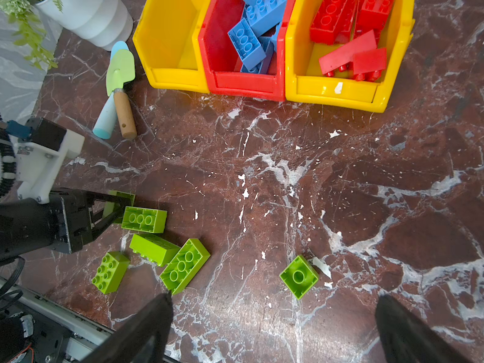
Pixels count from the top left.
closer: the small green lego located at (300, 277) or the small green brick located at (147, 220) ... the small green lego
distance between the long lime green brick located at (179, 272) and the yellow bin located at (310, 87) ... 28.1 centimeters
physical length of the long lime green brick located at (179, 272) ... 7.1 centimeters
